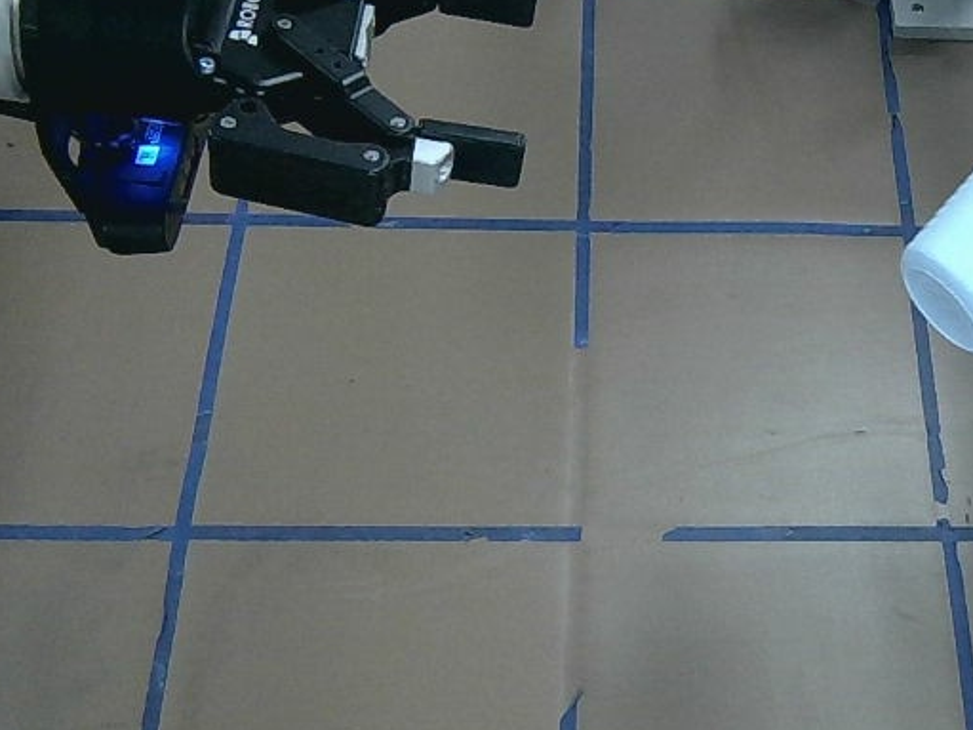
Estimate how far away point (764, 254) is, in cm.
96.4
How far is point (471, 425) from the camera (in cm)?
88.8
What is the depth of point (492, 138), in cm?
46.7
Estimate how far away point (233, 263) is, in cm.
94.3
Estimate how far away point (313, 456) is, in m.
0.870
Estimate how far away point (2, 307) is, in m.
0.911
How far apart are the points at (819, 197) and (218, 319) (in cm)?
43.9
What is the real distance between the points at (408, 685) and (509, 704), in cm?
6.2
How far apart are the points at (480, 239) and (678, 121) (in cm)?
18.7
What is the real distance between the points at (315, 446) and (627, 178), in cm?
30.0
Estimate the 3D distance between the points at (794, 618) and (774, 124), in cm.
39.3
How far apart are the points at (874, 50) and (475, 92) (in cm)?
31.9
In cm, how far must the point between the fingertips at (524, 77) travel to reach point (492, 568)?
41.7
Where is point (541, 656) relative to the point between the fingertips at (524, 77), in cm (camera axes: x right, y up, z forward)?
-2.6, -29.4, 30.5
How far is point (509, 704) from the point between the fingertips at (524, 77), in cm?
43.6
